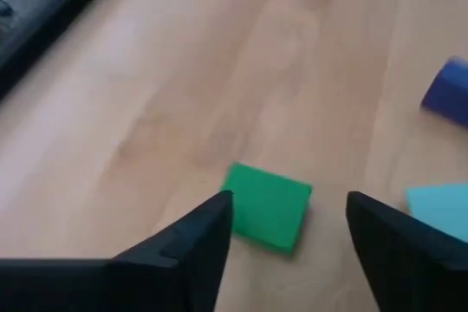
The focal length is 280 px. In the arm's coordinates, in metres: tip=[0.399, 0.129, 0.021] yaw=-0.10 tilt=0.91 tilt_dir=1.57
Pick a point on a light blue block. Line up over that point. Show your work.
Light blue block: pixel (461, 216)
Going straight down, the gripper lands at: (291, 213)
Offset right in the image ~ 0.066 m
Offset up in the image ~ -0.003 m
Image right, in the arm's axes = (cos(yaw), sin(yaw)) = (cos(-0.10), sin(-0.10)) = (0.995, -0.100)
Image up, in the arm's axes = (-sin(yaw), cos(yaw)) = (0.100, 0.995)
Move = offset right * image right + offset up * image up = 0.066 * (0.995, -0.100) + (-0.003) * (0.100, 0.995) = (0.065, -0.010) m
New position = tip + move = (0.399, 0.129) + (0.065, -0.010) = (0.464, 0.119) m
Length of the move = sqrt(0.065**2 + (-0.010)**2) = 0.066 m
Already lined up (within 0.02 m)? 0.066 >= 0.02, so no
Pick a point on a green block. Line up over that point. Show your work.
Green block: pixel (267, 208)
Going straight down, the gripper lands at: (291, 213)
Offset right in the image ~ -0.009 m
Offset up in the image ~ 0.002 m
Image right, in the arm's axes = (cos(yaw), sin(yaw)) = (cos(-0.10), sin(-0.10)) = (0.995, -0.100)
Image up, in the arm's axes = (-sin(yaw), cos(yaw)) = (0.100, 0.995)
Move = offset right * image right + offset up * image up = -0.009 * (0.995, -0.100) + 0.002 * (0.100, 0.995) = (-0.009, 0.003) m
New position = tip + move = (0.399, 0.129) + (-0.009, 0.003) = (0.390, 0.132) m
Length of the move = sqrt((-0.009)**2 + 0.003**2) = 0.009 m
Already lined up (within 0.02 m)? 0.009 < 0.02, so yes
